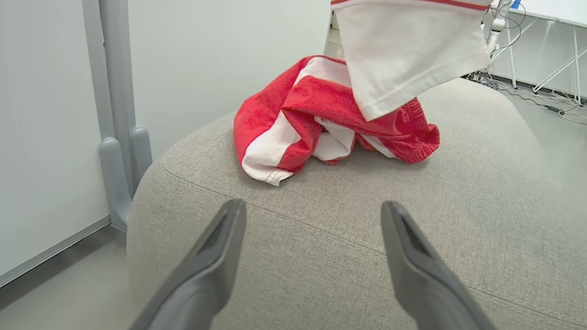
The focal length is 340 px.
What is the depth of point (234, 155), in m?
0.382
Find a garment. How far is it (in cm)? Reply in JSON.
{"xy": [298, 122], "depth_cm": 32.2}
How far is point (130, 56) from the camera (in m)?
0.588
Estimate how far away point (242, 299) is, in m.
0.343
